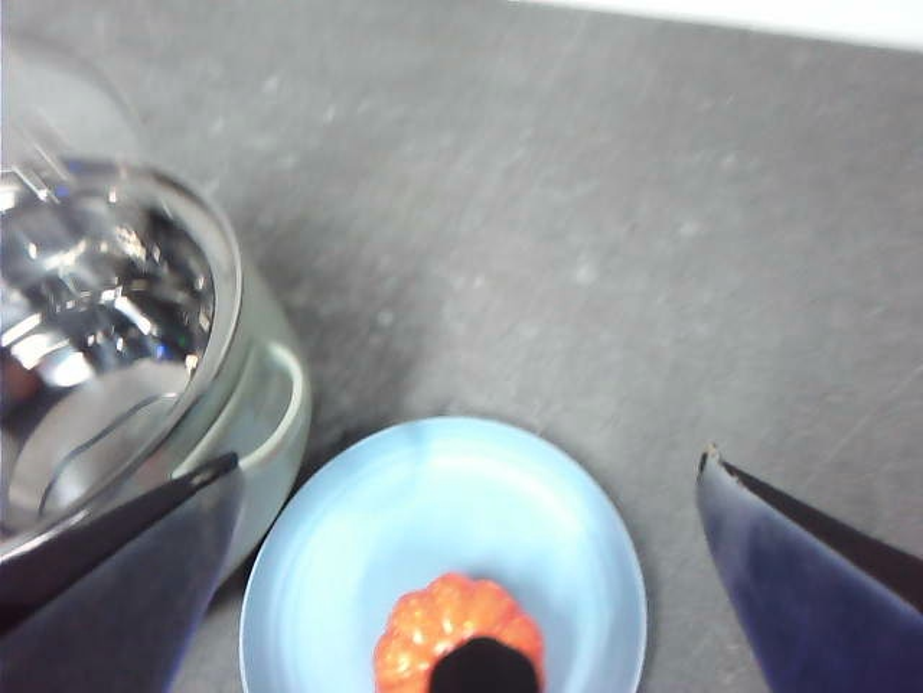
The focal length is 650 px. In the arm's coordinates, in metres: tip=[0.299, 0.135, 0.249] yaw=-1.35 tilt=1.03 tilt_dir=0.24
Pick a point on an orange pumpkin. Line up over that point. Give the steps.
Orange pumpkin: at (459, 609)
Where the gripper would land: (483, 666)
Gap right in the picture ≈ -0.011 m
Gap up in the picture ≈ 0.023 m
Picture right, in the arm's axes = (cos(yaw), sin(yaw)) = (cos(-1.35), sin(-1.35)) = (0.219, -0.976)
Picture up, in the arm's axes = (-sin(yaw), cos(yaw)) = (0.976, 0.219)
Move = gap right × picture right + gap up × picture up = -0.011 × (0.219, -0.976) + 0.023 × (0.976, 0.219) = (0.020, 0.016) m
Target = tip + move = (0.299, 0.135) + (0.020, 0.016) = (0.319, 0.151) m
Distance to move = √(0.020² + 0.016²) = 0.026 m
Already lined up (within 0.02 m)? 0.026 ≥ 0.02, so no
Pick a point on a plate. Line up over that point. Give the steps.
Plate: at (434, 497)
Where the gripper would land: (483, 666)
Gap right in the picture ≈ -0.029 m
Gap up in the picture ≈ 0.100 m
Picture right, in the arm's axes = (cos(yaw), sin(yaw)) = (cos(-1.35), sin(-1.35)) = (0.219, -0.976)
Picture up, in the arm's axes = (-sin(yaw), cos(yaw)) = (0.976, 0.219)
Move = gap right × picture right + gap up × picture up = -0.029 × (0.219, -0.976) + 0.100 × (0.976, 0.219) = (0.091, 0.050) m
Target = tip + move = (0.299, 0.135) + (0.091, 0.050) = (0.390, 0.185) m
Distance to move = √(0.091² + 0.050²) = 0.104 m
Already lined up (within 0.02 m)? 0.104 ≥ 0.02, so no
